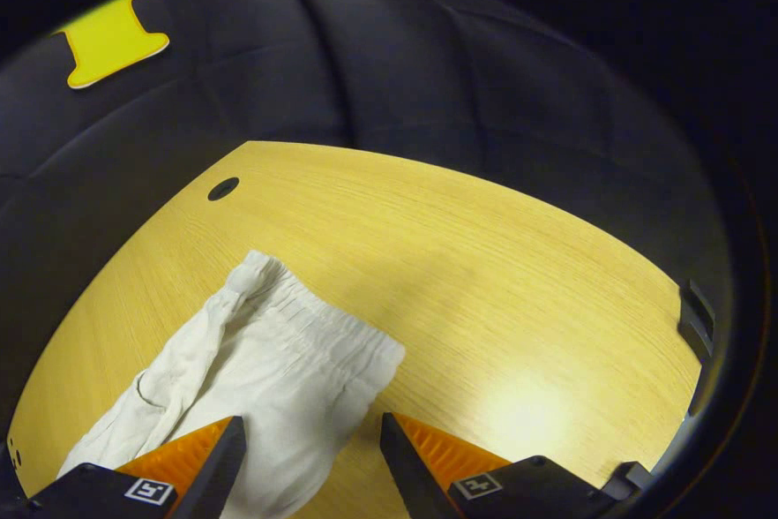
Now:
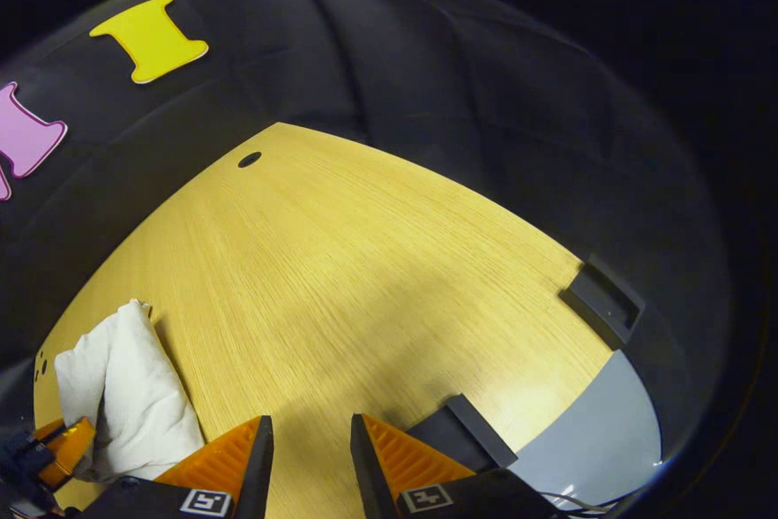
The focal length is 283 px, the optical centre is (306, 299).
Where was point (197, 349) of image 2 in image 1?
hidden
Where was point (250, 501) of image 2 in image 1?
on the gripper
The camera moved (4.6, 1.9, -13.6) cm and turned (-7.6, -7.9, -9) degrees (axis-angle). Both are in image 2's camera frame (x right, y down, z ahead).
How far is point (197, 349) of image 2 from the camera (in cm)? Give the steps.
Match in image 1: hidden, so can't triangulate
Estimated depth ≈ 33.2 cm
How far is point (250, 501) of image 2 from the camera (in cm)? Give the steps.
Match in image 1: it moves with the camera, so can't triangulate
Estimated depth ≈ 7.1 cm
